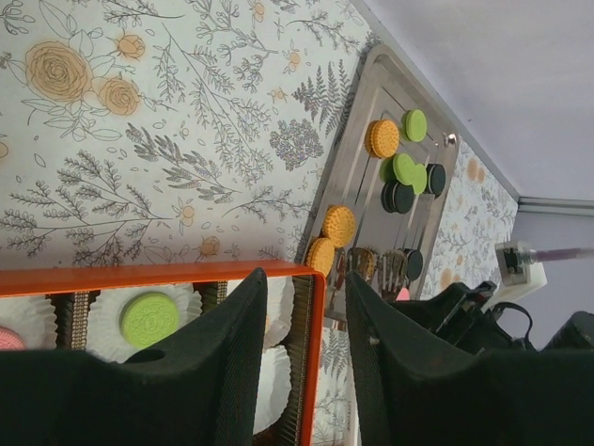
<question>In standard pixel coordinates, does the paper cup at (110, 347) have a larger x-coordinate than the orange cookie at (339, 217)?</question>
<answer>no</answer>
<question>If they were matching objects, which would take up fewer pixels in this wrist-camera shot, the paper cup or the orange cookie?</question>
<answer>the orange cookie</answer>
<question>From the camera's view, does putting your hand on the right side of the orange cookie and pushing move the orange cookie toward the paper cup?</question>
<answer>yes</answer>
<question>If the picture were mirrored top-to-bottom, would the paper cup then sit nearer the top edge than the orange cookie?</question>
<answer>yes</answer>
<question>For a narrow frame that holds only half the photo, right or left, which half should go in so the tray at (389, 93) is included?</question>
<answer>right</answer>
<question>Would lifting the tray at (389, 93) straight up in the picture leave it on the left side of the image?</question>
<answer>no</answer>
